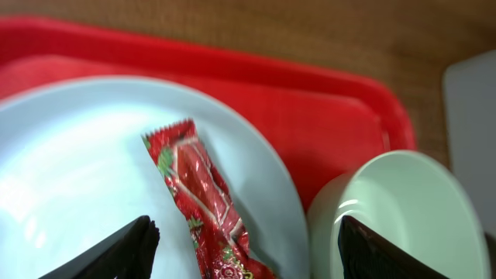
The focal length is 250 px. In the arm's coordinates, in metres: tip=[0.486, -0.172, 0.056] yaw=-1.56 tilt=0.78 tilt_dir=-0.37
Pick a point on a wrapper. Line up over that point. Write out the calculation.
Wrapper: at (195, 183)
Going straight down, the gripper lands at: (221, 222)
Offset right in the image ~ -0.014 m
Offset up in the image ~ 0.020 m
Image right, in the arm's axes = (cos(yaw), sin(yaw)) = (cos(-1.56), sin(-1.56)) = (0.011, -1.000)
Image up, in the arm's axes = (-sin(yaw), cos(yaw)) = (1.000, 0.011)
Move = offset right * image right + offset up * image up = -0.014 * (0.011, -1.000) + 0.020 * (1.000, 0.011) = (0.020, 0.014) m
Goal = tip + move = (0.486, -0.172) + (0.020, 0.014) = (0.506, -0.158) m
Distance to move = sqrt(0.020**2 + 0.014**2) = 0.024 m
Lined up already (within 0.02 m)? 0.024 >= 0.02, so no
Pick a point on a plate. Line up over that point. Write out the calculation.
Plate: at (81, 182)
Going straight down, the gripper lands at: (221, 222)
Offset right in the image ~ -0.069 m
Offset up in the image ~ 0.019 m
Image right, in the arm's axes = (cos(yaw), sin(yaw)) = (cos(-1.56), sin(-1.56)) = (0.011, -1.000)
Image up, in the arm's axes = (-sin(yaw), cos(yaw)) = (1.000, 0.011)
Move = offset right * image right + offset up * image up = -0.069 * (0.011, -1.000) + 0.019 * (1.000, 0.011) = (0.018, 0.069) m
Goal = tip + move = (0.486, -0.172) + (0.018, 0.069) = (0.504, -0.103) m
Distance to move = sqrt(0.018**2 + 0.069**2) = 0.071 m
Lined up already (within 0.02 m)? 0.071 >= 0.02, so no
